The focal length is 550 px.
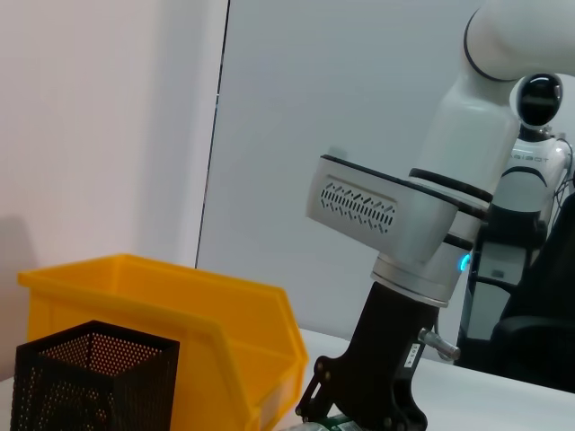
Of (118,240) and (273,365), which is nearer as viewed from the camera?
(273,365)

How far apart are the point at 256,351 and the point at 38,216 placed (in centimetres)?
25.4

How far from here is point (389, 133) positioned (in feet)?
2.496

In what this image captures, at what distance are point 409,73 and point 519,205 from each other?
1624 millimetres

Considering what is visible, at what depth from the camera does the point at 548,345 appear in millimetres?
1301

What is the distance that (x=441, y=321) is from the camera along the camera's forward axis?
75.8cm

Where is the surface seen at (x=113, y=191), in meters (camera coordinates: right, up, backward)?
(-0.197, 0.031, -0.646)

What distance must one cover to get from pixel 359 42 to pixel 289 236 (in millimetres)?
291

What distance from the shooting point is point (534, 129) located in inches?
81.72

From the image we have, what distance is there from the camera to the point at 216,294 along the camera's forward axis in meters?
0.525

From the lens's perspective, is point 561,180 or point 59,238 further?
point 561,180

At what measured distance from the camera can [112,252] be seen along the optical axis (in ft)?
2.183

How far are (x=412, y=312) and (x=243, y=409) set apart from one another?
13.7 cm

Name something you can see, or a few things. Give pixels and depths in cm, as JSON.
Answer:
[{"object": "pen holder", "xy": [89, 378], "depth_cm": 30.7}]

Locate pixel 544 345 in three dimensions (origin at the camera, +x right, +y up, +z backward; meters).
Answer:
(0.616, -0.299, -1.296)

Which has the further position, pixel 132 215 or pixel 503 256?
pixel 503 256

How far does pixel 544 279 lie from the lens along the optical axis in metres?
1.738

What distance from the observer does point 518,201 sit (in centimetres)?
216.9
